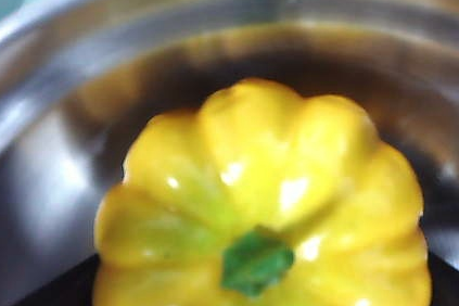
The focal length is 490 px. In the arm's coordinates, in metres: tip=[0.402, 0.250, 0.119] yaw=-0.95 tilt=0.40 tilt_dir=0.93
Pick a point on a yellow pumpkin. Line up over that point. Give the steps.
Yellow pumpkin: pixel (263, 249)
Where the gripper would land: (263, 266)
Gap right in the image ≈ 0.003 m
Gap up in the image ≈ 0.009 m
Image right, in the arm's axes = (cos(yaw), sin(yaw)) = (cos(-0.95), sin(-0.95)) = (0.582, -0.813)
Image up, in the arm's axes = (-sin(yaw), cos(yaw)) = (0.813, 0.582)
Move = gap right × image right + gap up × image up = 0.003 × (0.582, -0.813) + 0.009 × (0.813, 0.582) = (0.009, 0.003) m
Target = tip + move = (0.402, 0.250) + (0.009, 0.003) = (0.411, 0.253) m
Length of the move = √(0.009² + 0.003²) = 0.009 m
Already lined up (within 0.02 m)? 0.009 < 0.02, so yes
